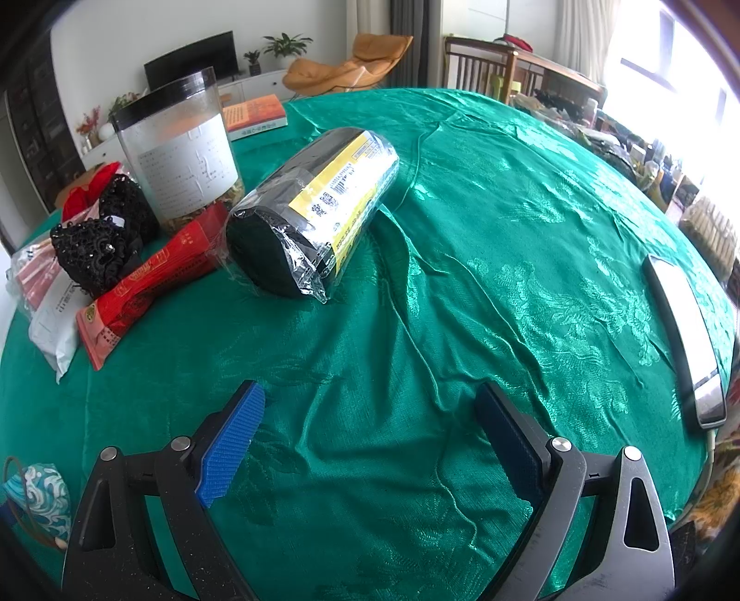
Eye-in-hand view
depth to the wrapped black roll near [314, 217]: 0.110 m
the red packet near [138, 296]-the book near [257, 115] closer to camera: The red packet
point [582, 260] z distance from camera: 0.161 m
